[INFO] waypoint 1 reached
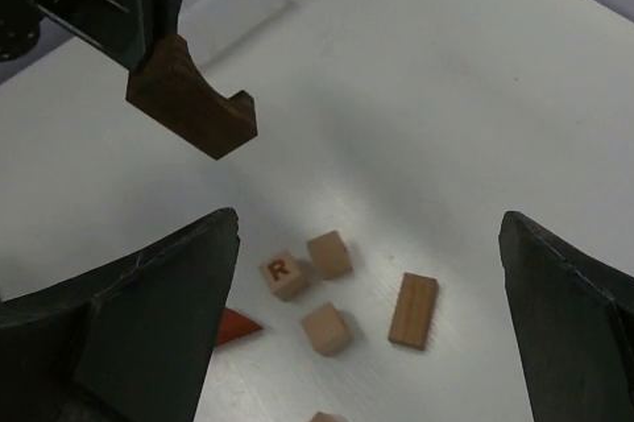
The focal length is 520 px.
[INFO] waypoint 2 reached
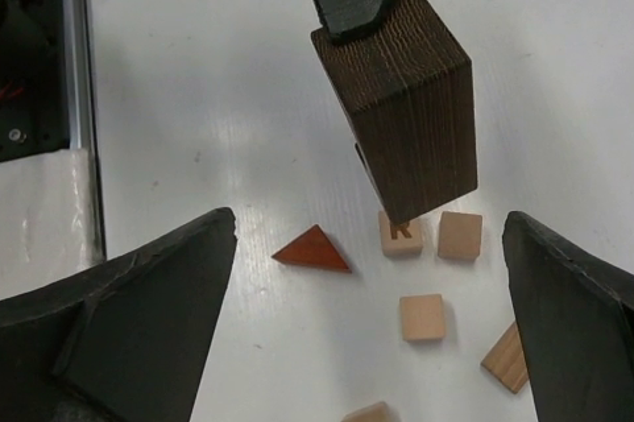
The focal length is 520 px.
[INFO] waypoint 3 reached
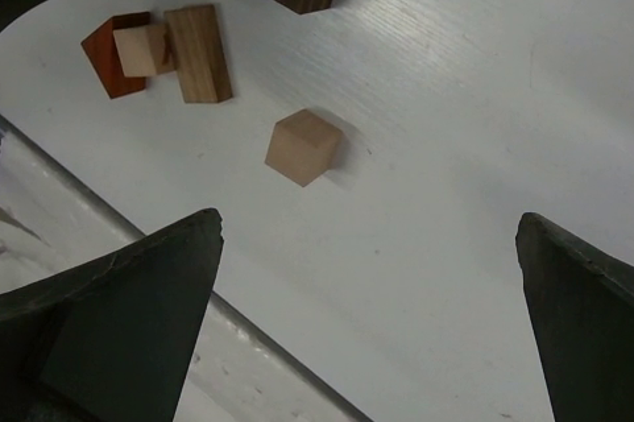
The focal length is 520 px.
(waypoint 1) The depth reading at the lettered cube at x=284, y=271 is 457 millimeters.
